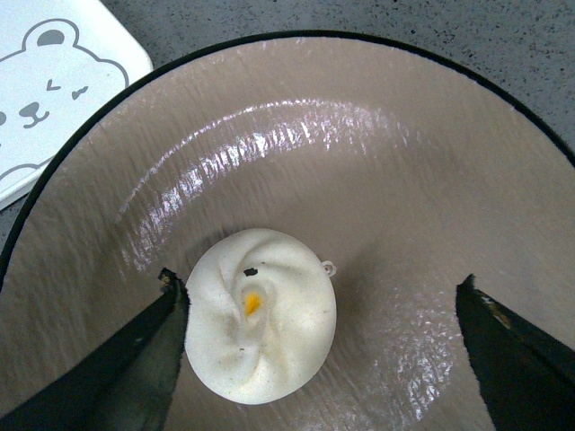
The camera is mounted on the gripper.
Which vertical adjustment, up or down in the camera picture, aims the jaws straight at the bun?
down
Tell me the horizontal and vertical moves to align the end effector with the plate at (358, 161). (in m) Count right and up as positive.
[0.023, 0.012]
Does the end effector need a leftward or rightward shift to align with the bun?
left
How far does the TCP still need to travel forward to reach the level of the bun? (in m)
0.007
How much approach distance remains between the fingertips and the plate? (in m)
0.075
